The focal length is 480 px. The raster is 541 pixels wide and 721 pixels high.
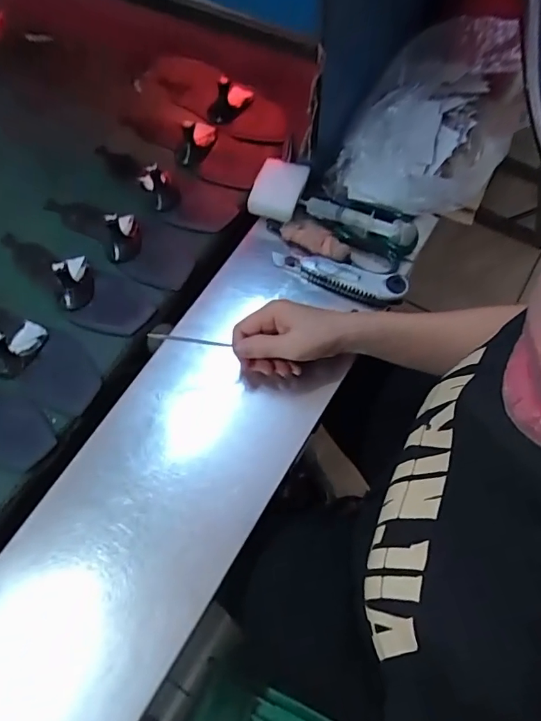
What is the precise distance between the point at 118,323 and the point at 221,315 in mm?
126

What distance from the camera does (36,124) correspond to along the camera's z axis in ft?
2.447

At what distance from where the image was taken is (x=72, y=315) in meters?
0.589

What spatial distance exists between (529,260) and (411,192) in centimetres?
134.0

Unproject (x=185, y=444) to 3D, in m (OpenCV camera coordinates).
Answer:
(-0.091, 0.089, 0.511)

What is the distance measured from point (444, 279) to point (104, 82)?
1.340 metres

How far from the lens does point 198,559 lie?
458 mm

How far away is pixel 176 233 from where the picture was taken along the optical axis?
642 millimetres

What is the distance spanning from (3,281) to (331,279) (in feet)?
1.352

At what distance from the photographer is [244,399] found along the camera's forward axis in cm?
53.5

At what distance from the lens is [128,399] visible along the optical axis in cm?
52.8

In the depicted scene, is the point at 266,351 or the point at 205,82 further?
the point at 205,82

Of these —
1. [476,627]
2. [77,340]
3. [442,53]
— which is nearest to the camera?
[476,627]

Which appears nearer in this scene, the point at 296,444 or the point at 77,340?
the point at 296,444

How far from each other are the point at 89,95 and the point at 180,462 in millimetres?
546

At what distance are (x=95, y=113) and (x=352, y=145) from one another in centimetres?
39.7

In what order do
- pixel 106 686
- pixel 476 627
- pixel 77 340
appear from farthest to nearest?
1. pixel 77 340
2. pixel 106 686
3. pixel 476 627

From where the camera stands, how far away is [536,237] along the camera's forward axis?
5.531 feet

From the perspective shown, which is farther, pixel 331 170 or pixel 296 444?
pixel 331 170

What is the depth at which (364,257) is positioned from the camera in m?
0.597

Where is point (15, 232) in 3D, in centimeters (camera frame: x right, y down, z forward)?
(-33.9, -16.9, 64.7)

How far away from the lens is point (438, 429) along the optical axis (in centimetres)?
33.1

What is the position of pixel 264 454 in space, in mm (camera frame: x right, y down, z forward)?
(-6, 100, 509)
